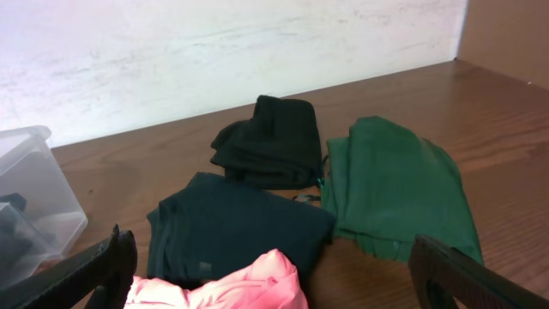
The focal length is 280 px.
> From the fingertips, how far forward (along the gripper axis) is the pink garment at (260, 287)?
7.4 centimeters
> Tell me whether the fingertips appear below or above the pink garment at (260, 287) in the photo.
Above
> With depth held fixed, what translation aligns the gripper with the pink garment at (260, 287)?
Left: 0.9 centimeters, then down: 10.4 centimeters
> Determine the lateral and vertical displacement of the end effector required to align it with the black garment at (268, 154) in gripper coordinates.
Left: 0.7 centimeters, then down: 7.3 centimeters
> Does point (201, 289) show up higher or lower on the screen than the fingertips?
Lower
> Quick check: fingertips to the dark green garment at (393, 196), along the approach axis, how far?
15.1 centimeters
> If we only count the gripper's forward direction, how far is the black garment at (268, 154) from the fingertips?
24.0 centimeters
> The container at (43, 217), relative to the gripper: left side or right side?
Left
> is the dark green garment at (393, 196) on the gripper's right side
Yes
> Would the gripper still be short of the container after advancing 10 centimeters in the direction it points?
Yes
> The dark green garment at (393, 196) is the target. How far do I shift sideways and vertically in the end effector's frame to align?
Right: 11.4 centimeters, then down: 7.4 centimeters
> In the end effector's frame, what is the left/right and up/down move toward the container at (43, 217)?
Left: 27.3 centimeters, then down: 13.4 centimeters
